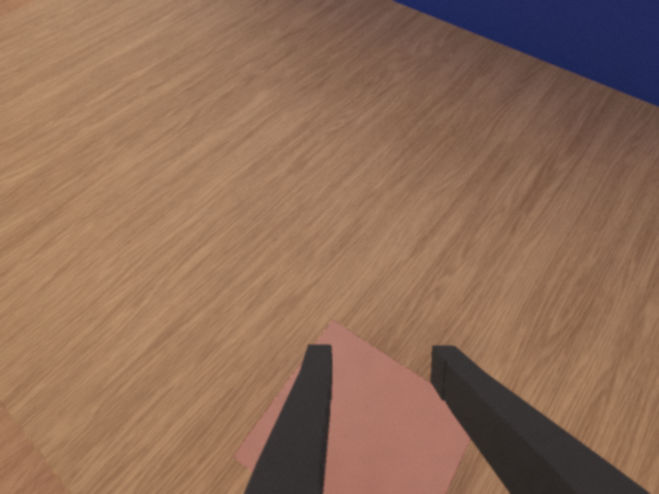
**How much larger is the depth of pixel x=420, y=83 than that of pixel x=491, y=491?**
Roughly 24.9cm farther from the camera.

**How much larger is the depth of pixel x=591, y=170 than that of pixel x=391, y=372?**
Roughly 18.6cm farther from the camera.

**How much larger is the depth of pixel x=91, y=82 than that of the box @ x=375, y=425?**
Roughly 29.0cm farther from the camera.

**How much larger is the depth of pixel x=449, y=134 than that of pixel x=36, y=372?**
Roughly 15.1cm farther from the camera.

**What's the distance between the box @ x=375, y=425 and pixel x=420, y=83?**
Approximately 45.3cm.

